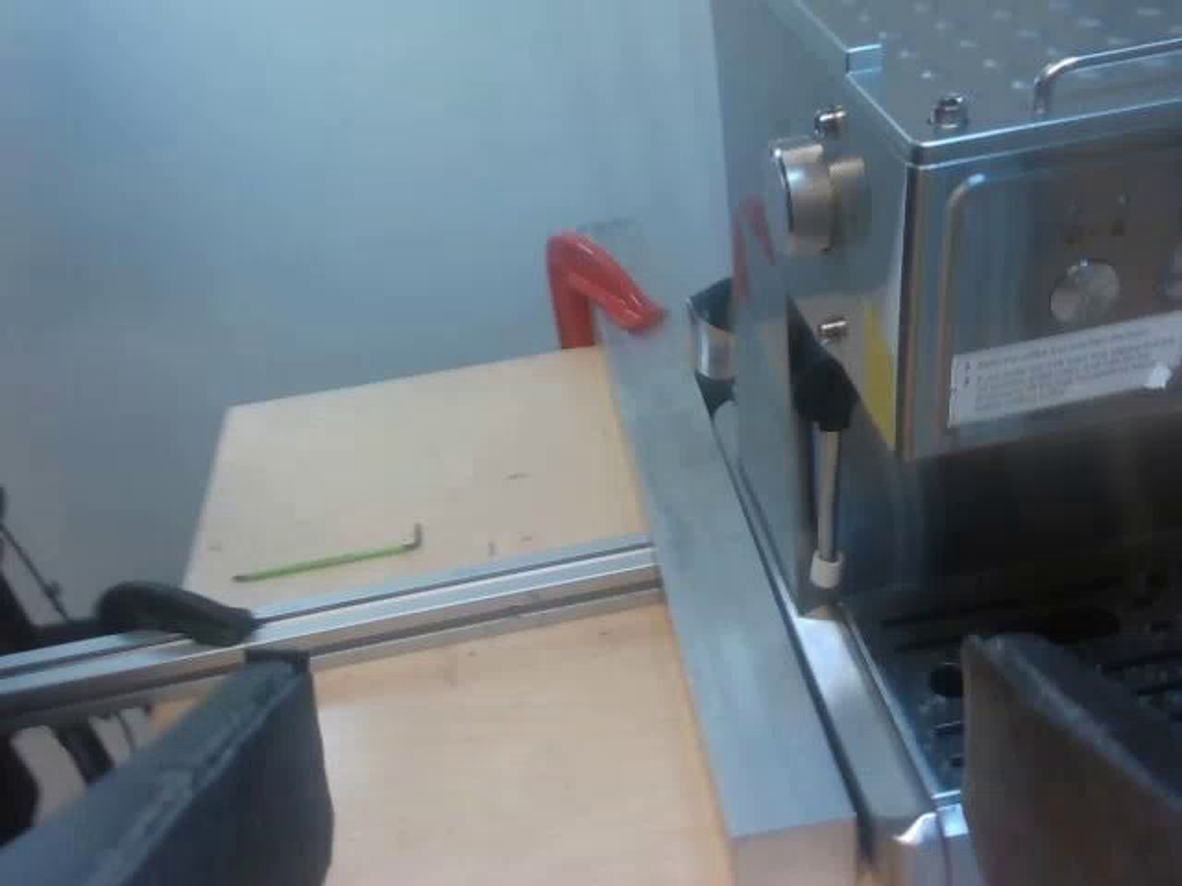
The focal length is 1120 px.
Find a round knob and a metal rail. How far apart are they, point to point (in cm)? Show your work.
Round knob: pixel (806, 194), depth ≈ 34.7 cm
Metal rail: pixel (67, 682), depth ≈ 58.2 cm
Offset in the image plane ≈ 39.1 cm
Depth offset = 58.2 − 34.7 = 23.5 cm
Distance = √(offset in the image plane² + depth offset²) = √(39.1² + 23.5²) = 45.6 cm
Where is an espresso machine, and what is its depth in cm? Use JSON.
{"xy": [953, 170], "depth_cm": 28.1}
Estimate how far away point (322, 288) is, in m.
0.964
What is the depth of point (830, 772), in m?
0.456
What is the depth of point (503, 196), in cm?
93.7
